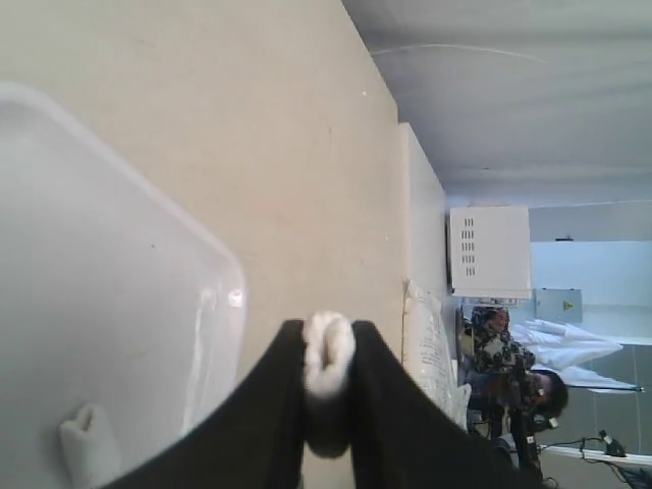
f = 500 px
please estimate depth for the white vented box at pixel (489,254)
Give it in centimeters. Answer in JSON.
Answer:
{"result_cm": 158.6}
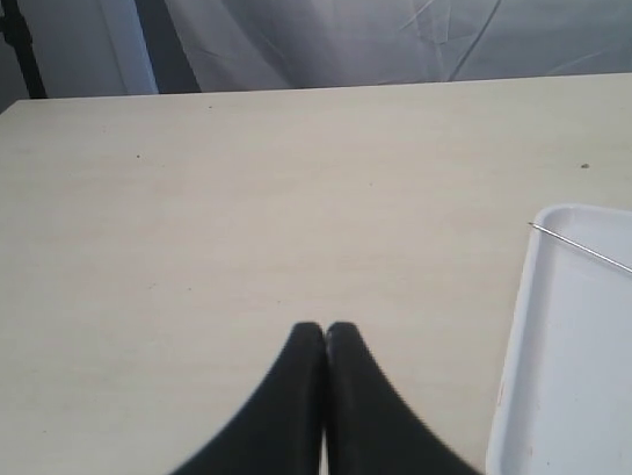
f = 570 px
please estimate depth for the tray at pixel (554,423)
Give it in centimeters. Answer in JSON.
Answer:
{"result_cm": 29.9}
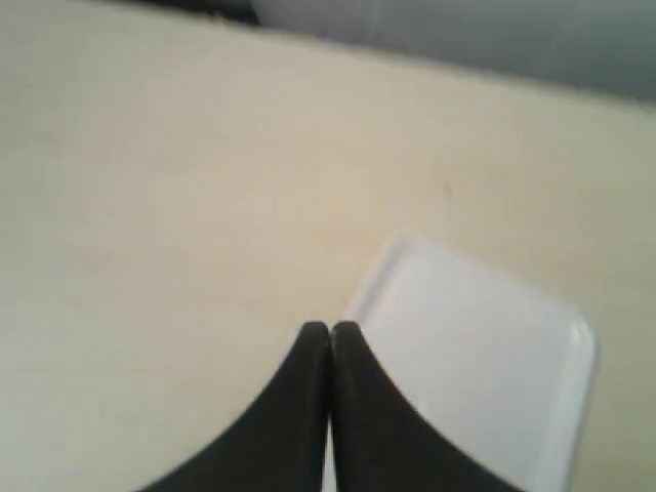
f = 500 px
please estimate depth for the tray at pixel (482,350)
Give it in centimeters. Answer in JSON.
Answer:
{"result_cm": 41.2}
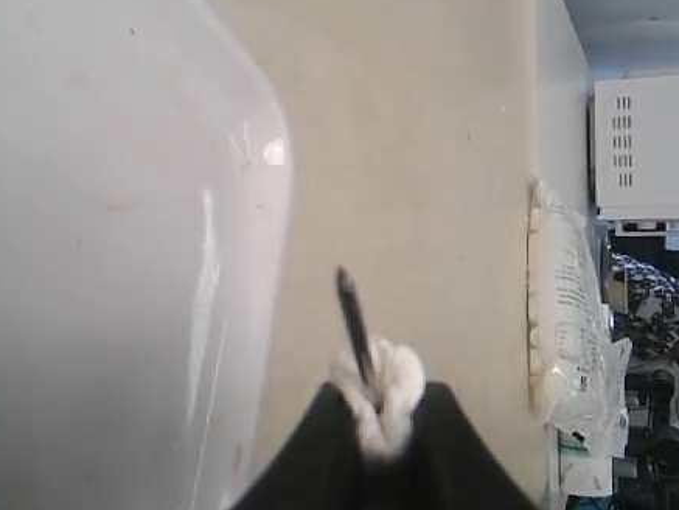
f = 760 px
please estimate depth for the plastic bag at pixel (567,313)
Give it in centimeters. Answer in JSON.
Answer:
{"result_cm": 81.5}
